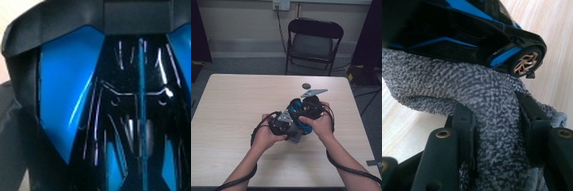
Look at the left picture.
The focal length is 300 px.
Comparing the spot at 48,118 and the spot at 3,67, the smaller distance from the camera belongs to the spot at 48,118.
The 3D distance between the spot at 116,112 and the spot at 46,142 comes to 0.02 m.
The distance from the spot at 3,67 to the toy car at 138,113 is 0.24 m.
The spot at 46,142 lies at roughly 0.08 m from the camera.
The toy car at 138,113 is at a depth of 0.07 m.
